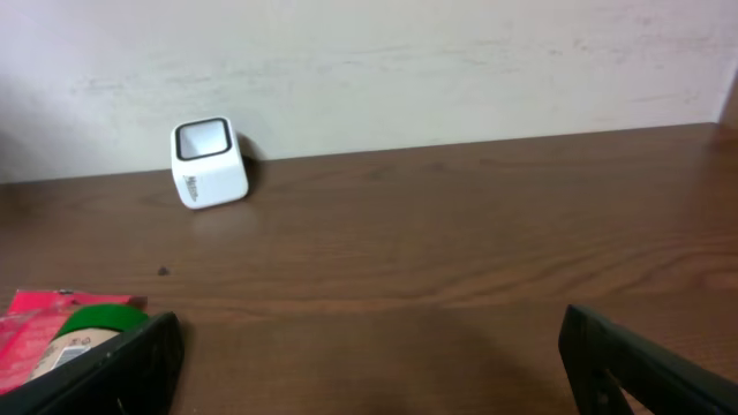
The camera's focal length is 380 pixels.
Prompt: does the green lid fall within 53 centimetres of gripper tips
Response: Yes

